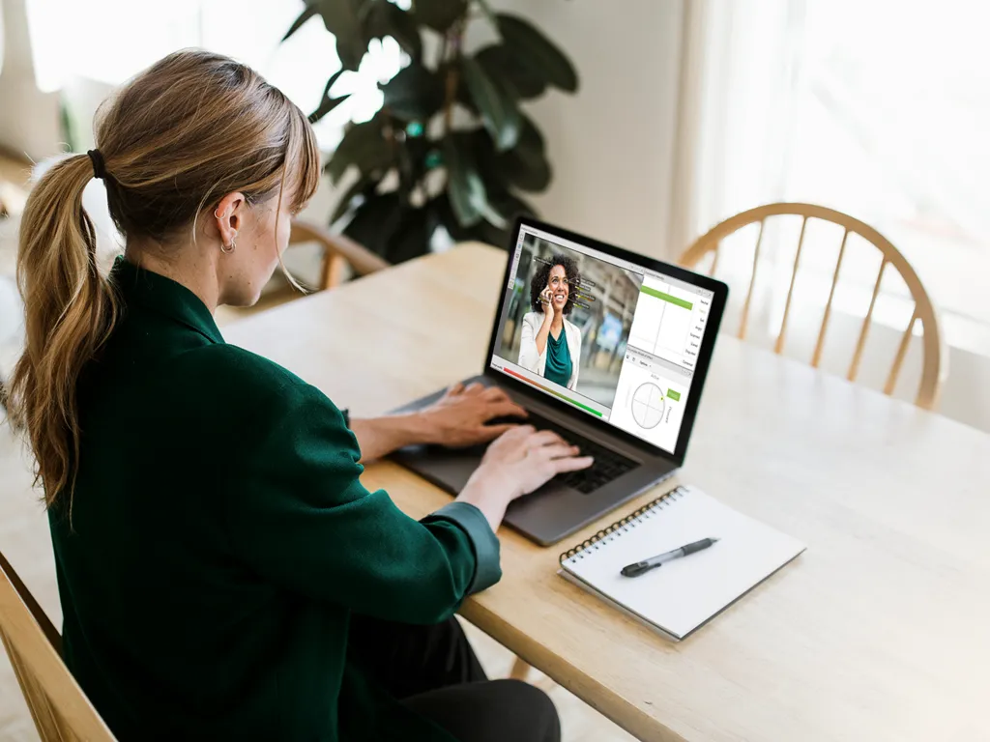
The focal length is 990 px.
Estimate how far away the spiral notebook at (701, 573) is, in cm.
115.2
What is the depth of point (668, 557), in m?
1.148
